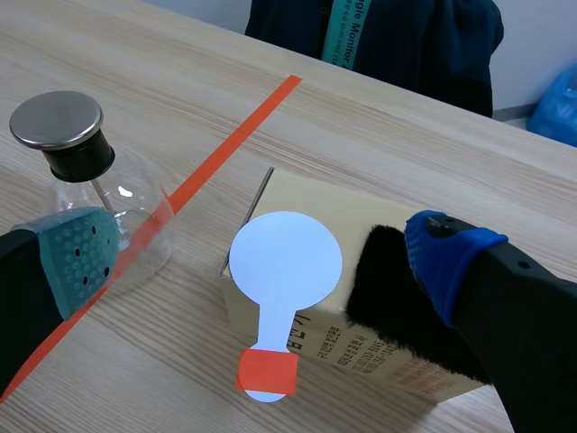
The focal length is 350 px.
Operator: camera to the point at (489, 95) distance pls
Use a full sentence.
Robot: The distance from the camera to the point at (489, 95) comes out to 24.4 inches.
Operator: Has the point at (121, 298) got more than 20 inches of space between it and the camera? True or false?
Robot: False.
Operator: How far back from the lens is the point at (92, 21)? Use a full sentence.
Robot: The range from the camera to the point at (92, 21) is 25.5 inches.
